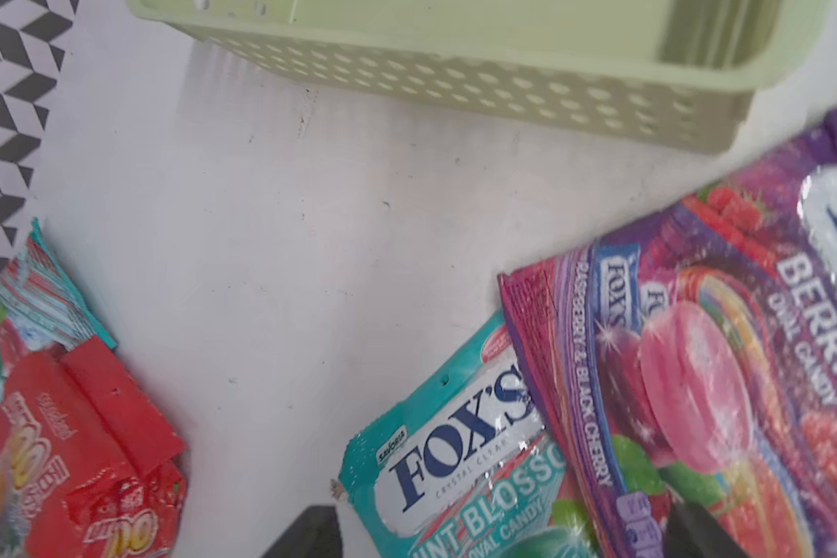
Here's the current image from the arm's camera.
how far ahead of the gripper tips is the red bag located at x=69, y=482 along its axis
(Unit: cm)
Roughly 10.8 centimetres.
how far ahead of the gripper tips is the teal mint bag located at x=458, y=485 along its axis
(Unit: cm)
Roughly 9.0 centimetres.
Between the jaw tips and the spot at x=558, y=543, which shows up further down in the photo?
The spot at x=558, y=543 is further down in the photo.
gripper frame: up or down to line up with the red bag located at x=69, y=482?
In the end effector's frame, pointing straight at the red bag located at x=69, y=482 requires the gripper to move down.
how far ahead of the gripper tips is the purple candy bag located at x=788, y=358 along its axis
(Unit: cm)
Roughly 6.6 centimetres.
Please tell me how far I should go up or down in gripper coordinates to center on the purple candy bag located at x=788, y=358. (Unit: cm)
Move 2.1 centimetres down.
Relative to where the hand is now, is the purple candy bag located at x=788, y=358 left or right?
Right, no doubt.
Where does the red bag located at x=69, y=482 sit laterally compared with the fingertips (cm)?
Should be 20.8 centimetres left.
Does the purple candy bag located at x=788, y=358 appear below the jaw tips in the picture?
No.
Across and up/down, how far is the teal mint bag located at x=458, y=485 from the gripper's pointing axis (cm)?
Move the gripper 0.6 centimetres left and 11.2 centimetres down.
